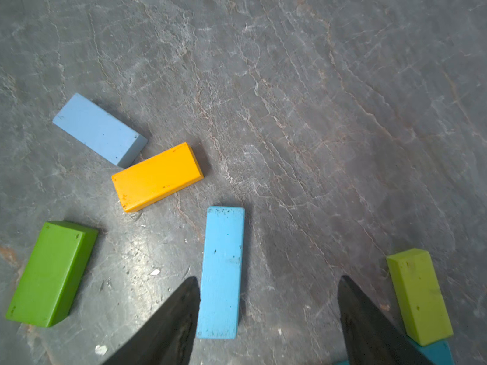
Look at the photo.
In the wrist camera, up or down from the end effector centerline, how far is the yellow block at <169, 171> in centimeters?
up: 2.0 centimeters
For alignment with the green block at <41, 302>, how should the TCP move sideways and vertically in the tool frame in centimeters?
left: 15.4 centimeters and down: 4.4 centimeters
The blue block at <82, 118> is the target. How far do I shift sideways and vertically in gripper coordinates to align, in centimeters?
left: 14.7 centimeters and up: 5.5 centimeters
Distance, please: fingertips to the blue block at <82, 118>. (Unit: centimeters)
18.4 centimeters
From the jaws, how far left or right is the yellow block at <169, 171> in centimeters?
left: 7.9 centimeters
